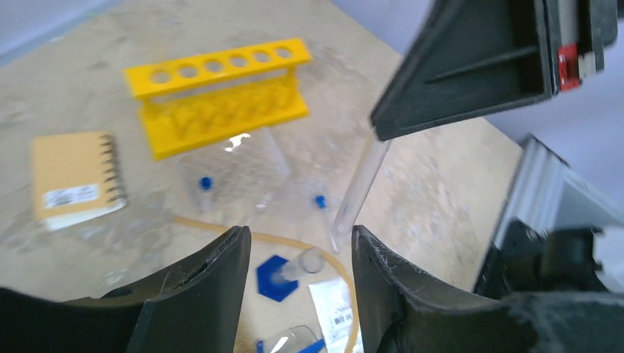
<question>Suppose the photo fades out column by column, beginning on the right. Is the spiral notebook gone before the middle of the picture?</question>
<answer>No.</answer>
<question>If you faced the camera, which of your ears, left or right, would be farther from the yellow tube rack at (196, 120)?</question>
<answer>Left.</answer>
